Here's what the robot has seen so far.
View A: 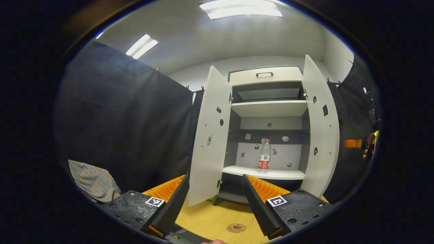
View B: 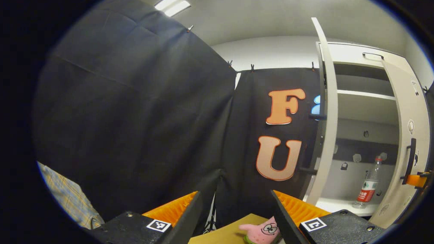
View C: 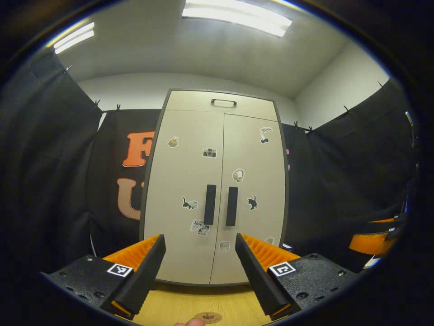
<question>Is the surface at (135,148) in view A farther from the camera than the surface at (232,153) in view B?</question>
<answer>no</answer>
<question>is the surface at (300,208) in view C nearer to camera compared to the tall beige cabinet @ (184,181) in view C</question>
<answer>no</answer>
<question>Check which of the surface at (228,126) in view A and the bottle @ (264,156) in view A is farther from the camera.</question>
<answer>the surface at (228,126) in view A</answer>
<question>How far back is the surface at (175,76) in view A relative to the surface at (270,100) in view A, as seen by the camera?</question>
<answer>roughly 176.1 cm</answer>
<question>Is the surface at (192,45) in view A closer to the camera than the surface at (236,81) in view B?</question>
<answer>no</answer>
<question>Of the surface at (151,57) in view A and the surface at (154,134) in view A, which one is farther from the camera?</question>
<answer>the surface at (151,57) in view A</answer>
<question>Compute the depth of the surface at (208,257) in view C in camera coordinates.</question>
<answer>roughly 40.2 cm</answer>
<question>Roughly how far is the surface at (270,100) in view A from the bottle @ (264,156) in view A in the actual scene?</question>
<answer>roughly 50.3 cm</answer>
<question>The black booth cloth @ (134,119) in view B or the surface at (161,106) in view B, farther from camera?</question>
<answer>the surface at (161,106) in view B</answer>
